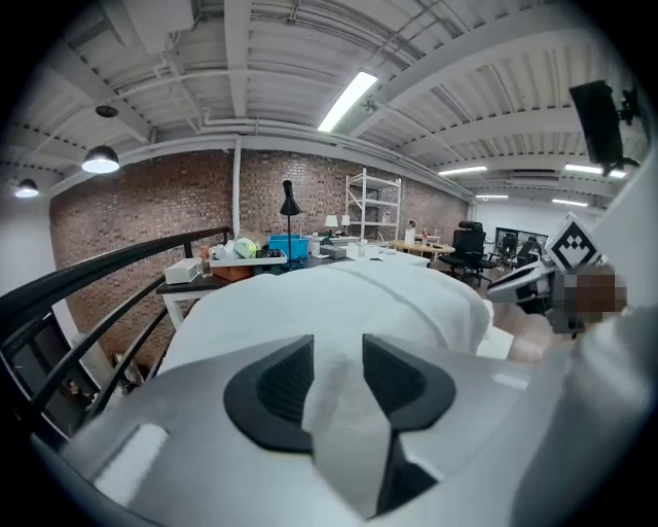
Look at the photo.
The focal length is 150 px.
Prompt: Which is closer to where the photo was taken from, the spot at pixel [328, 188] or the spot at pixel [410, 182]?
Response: the spot at pixel [328, 188]

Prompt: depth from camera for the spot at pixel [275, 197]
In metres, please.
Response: 2.63 m

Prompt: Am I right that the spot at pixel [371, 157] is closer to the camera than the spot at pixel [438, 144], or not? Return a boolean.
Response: false

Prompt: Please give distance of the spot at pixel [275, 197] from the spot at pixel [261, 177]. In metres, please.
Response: 0.43 m

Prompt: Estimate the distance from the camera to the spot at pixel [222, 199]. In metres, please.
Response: 2.27 m

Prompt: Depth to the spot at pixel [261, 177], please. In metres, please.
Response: 2.45 m

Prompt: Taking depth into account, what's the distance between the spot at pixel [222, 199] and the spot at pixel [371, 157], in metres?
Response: 3.23 m

